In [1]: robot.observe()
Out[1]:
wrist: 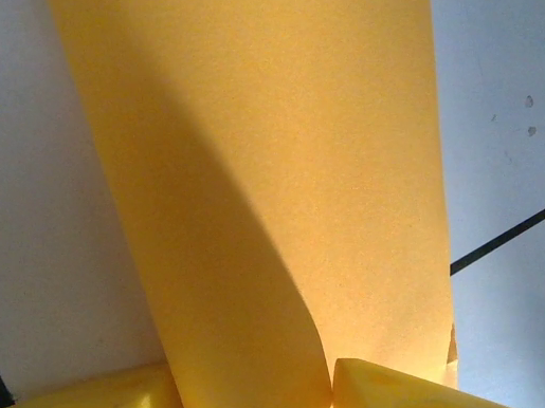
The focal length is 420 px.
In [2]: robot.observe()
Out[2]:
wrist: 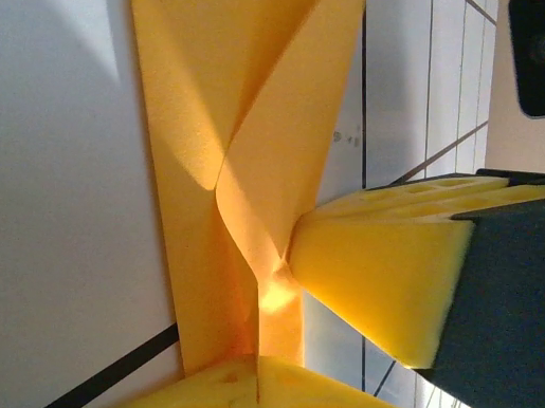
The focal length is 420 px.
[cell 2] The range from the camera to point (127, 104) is 3 in.
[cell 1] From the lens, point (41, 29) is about 3 in away.
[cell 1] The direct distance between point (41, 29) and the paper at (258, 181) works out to 2 in.
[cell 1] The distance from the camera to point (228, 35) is 3 in.
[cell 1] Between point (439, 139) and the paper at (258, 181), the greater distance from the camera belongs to point (439, 139).
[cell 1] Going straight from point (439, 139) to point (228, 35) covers 3 in.
